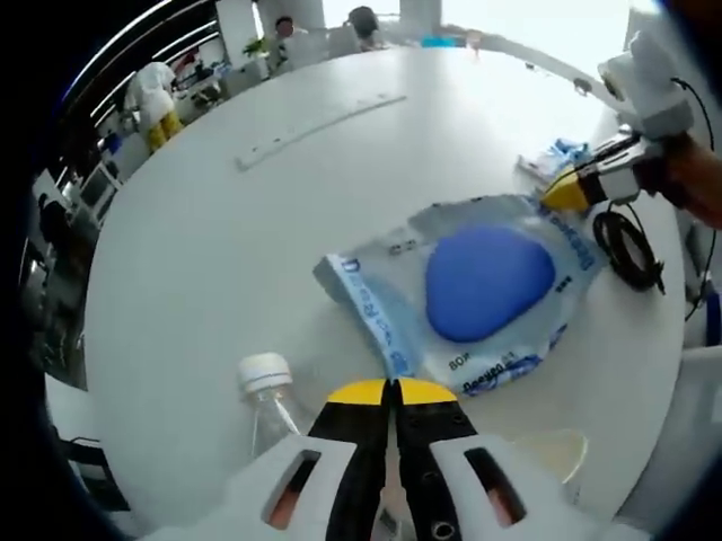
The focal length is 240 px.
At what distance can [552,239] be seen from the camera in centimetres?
16.4

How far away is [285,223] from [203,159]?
0.953 ft

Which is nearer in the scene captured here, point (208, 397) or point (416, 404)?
point (416, 404)

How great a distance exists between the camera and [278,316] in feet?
0.516

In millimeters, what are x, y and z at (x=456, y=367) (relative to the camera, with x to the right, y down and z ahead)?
(42, 52, 129)

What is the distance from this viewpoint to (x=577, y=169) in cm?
13.6

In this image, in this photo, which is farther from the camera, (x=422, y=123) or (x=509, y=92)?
(x=509, y=92)

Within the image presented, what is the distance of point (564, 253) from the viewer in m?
0.158

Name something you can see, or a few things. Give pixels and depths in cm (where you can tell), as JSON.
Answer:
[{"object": "clear plastic bag", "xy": [474, 293]}, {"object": "white round table", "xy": [226, 258], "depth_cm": 18.3}, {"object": "clear bottle", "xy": [264, 382]}, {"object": "black cable coil", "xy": [625, 249]}]

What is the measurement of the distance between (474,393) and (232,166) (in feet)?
1.218

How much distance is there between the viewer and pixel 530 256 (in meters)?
0.158

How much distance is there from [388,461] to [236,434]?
10.6cm

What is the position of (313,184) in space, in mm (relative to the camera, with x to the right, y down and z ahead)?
(-72, -94, 220)

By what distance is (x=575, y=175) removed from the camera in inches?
5.29

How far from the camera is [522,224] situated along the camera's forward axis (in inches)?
6.85

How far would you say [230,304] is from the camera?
0.162 m

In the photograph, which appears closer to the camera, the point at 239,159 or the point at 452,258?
the point at 452,258

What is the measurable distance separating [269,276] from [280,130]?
0.877ft
